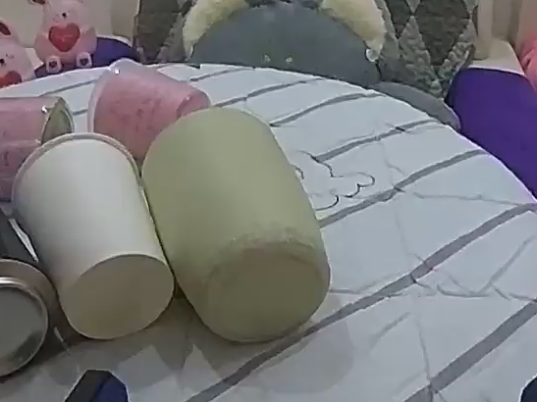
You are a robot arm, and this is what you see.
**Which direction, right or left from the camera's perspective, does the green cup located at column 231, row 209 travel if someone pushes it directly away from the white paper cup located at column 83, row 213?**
right

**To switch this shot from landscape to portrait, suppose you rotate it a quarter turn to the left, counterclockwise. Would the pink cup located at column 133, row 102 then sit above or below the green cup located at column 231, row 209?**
below

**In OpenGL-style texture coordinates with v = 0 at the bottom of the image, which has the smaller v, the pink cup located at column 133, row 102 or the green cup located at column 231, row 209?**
the green cup

